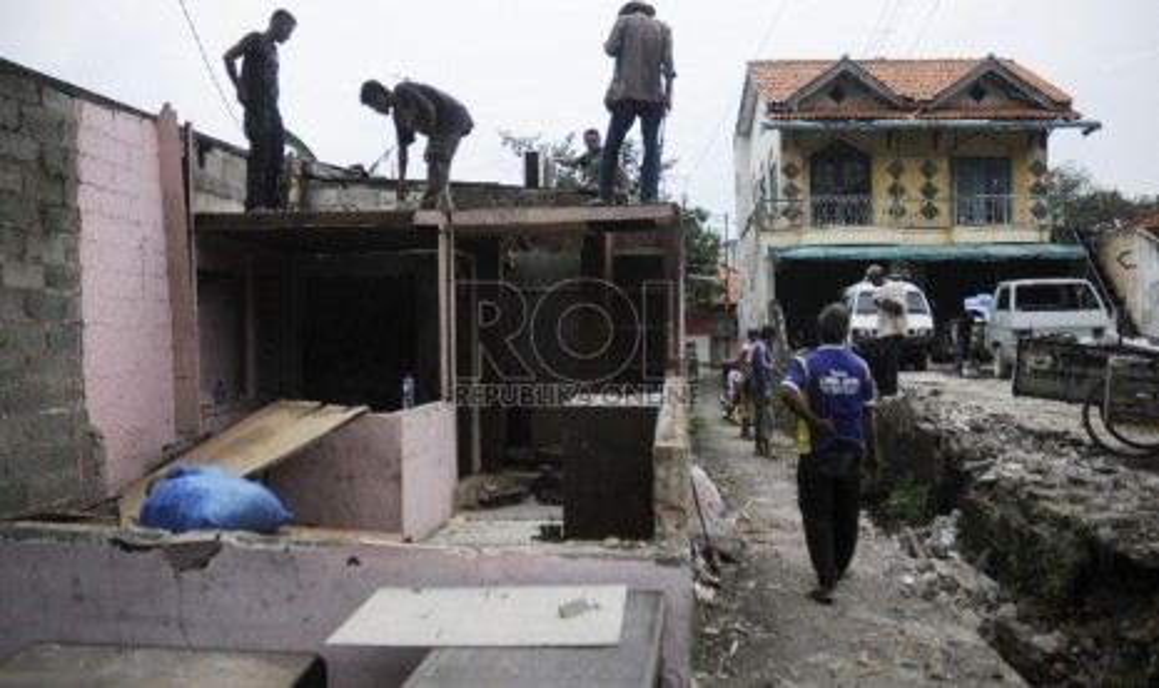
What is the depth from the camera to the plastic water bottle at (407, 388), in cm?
853.9
